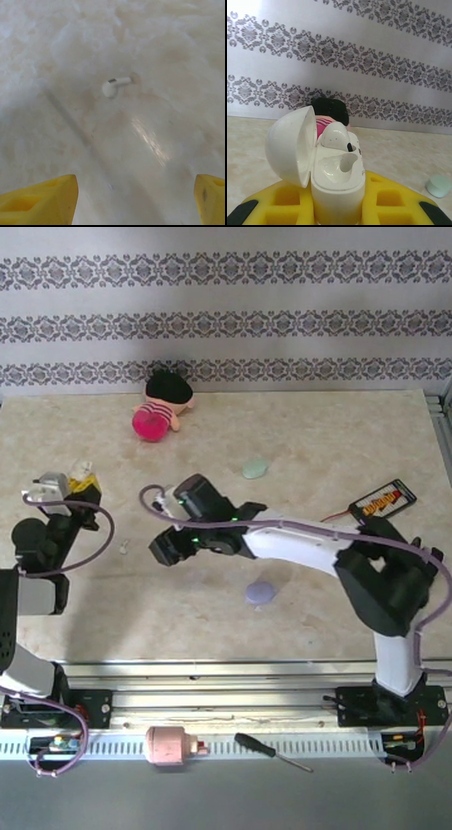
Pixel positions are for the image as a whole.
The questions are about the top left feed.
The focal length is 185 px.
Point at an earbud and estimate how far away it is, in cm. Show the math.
Position in the image: (115, 86)
Edge pixels: (103, 94), (124, 77)
Size in the image = sqrt((124 - 103)^2 + (94 - 77)^2) = 27 px
Real size: about 2.8 cm
Distance = focal length * real size / size in the image = 185 * 2.8 / 27 = 19.2 cm
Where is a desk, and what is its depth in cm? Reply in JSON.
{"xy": [210, 56], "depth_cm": 18.6}
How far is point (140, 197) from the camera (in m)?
0.167
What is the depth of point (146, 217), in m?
0.161
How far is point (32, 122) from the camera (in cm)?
21.6
